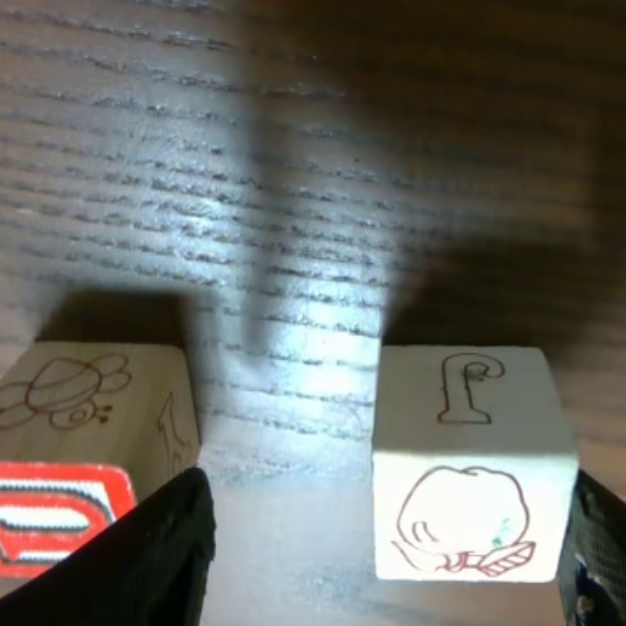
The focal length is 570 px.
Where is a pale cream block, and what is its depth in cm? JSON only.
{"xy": [473, 449], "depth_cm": 8.2}
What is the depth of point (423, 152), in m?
0.09
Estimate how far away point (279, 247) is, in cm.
9.4
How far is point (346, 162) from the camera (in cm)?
8.6
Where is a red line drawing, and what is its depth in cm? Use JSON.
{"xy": [59, 392], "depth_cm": 9.6}
